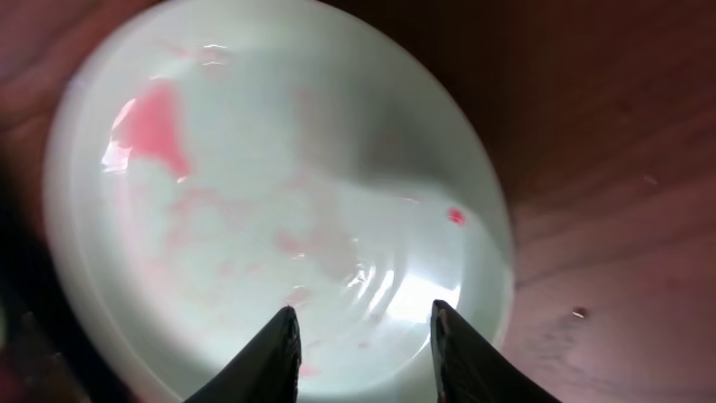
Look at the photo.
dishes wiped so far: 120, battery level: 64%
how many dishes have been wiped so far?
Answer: 120 dishes
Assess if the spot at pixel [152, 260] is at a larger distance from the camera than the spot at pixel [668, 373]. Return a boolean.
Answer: True
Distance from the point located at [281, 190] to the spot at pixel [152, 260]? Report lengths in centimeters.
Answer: 8.1 cm
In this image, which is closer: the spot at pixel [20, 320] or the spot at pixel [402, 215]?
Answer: The spot at pixel [402, 215]
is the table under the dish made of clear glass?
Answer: no, it's a dark reddish-brown surface that looks like wood.
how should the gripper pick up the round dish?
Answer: grip it gently by the rim and keep it level, since the surface looks smooth and may be slippery.
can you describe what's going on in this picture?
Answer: a pale round dish with pinkish-red smears on it sits on a dark reddish-brown surface. two black gripper fingers reach in from the bottom edge, and light reflects off the shiny dish. the whole view is a bit blurry.
